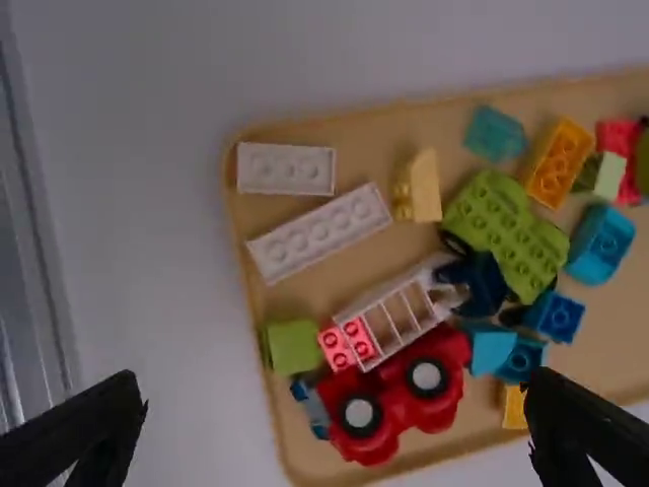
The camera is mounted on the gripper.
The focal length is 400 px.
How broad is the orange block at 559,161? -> 38 millimeters
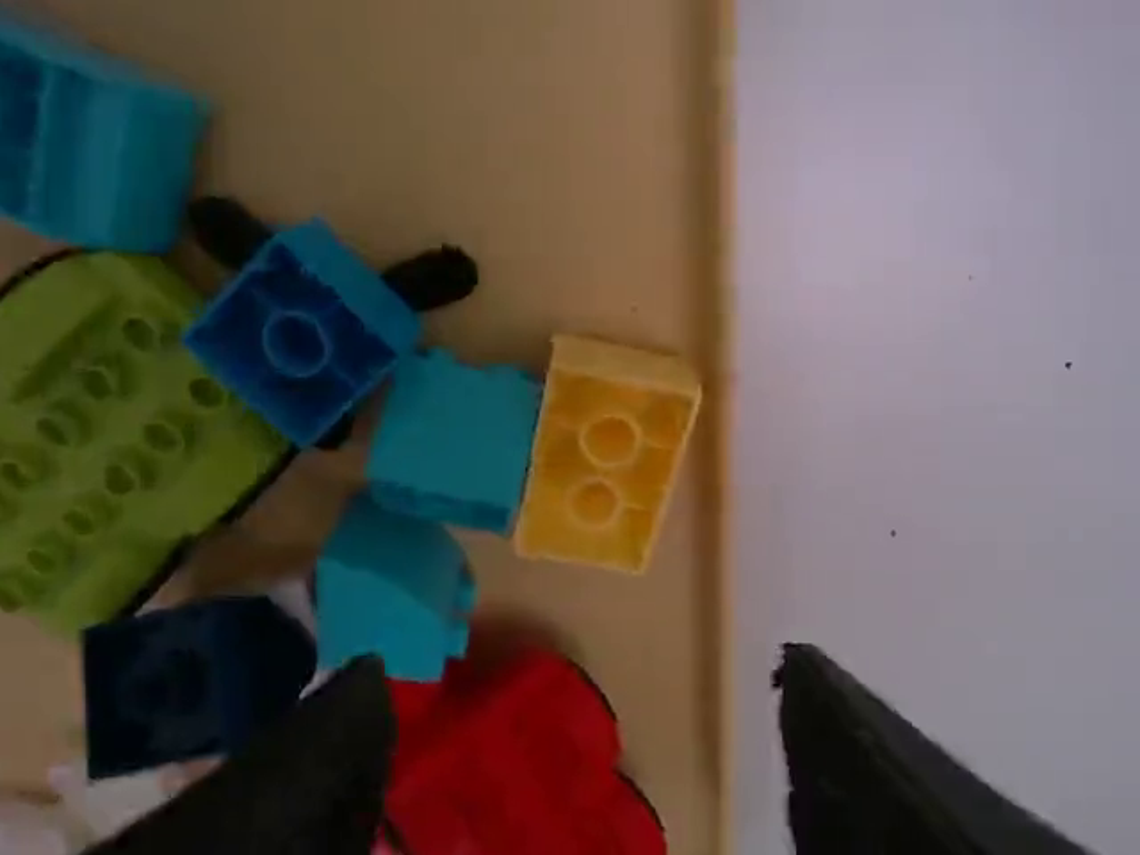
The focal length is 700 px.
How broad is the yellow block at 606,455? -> 32 millimeters
